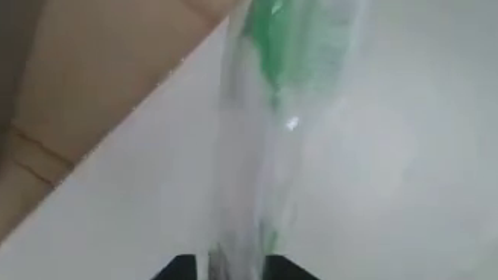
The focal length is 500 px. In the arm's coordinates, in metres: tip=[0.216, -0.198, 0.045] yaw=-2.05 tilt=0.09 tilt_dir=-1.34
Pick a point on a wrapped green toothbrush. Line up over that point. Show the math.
Wrapped green toothbrush: at (274, 22)
Where the gripper would land: (204, 194)
Gap right in the image ~ 0.020 m
Gap up in the image ~ 0.054 m
Image right, in the arm's axes = (cos(yaw), sin(yaw)) = (cos(-2.05), sin(-2.05)) = (-0.461, -0.887)
Image up, in the arm's axes = (-sin(yaw), cos(yaw)) = (0.887, -0.461)
Move = gap right * image right + gap up * image up = 0.020 * (-0.461, -0.887) + 0.054 * (0.887, -0.461) = (0.039, -0.043) m
Goal = tip + move = (0.216, -0.198) + (0.039, -0.043) = (0.255, -0.241) m
Distance to move = sqrt(0.039**2 + (-0.043)**2) = 0.058 m
Lined up before the move (within 0.02 m)? 0.058 >= 0.02, so no
